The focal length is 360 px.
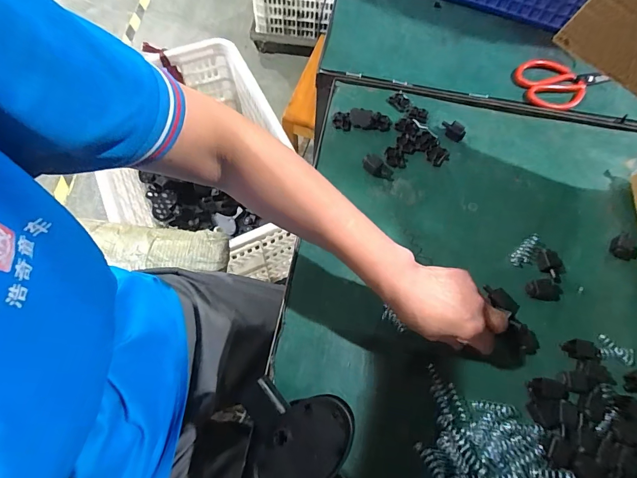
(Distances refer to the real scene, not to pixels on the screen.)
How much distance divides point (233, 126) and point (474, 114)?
1.322ft

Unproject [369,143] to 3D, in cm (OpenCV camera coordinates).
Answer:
(7.2, -13.4, 50.8)

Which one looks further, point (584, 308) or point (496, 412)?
point (584, 308)

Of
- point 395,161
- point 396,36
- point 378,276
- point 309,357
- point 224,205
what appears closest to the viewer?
point 378,276

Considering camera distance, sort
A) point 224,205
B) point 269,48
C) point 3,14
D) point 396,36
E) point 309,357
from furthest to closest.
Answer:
point 269,48, point 224,205, point 396,36, point 309,357, point 3,14

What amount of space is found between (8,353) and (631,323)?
23.04 inches

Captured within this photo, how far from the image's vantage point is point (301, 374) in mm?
389

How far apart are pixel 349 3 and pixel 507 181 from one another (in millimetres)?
450

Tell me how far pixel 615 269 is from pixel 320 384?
0.40 metres

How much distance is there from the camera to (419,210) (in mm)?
477

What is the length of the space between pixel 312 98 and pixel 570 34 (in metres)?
0.70

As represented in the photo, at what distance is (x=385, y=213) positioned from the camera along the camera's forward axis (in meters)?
0.47

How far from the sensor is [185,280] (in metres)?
0.51

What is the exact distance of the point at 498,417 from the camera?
37.1cm

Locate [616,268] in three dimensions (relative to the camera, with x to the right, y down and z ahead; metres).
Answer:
(0.375, 0.037, 0.454)

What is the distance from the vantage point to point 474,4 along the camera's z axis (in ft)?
2.12

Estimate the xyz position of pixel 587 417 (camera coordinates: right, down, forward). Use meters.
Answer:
(0.276, 0.183, 0.370)

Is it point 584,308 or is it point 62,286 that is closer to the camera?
point 62,286

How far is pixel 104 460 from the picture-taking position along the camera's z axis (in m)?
0.31

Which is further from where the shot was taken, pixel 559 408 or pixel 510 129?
pixel 510 129

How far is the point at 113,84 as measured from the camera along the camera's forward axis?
0.22 metres

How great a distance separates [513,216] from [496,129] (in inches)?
5.75

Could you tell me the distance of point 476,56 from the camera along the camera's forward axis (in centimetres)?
58.9
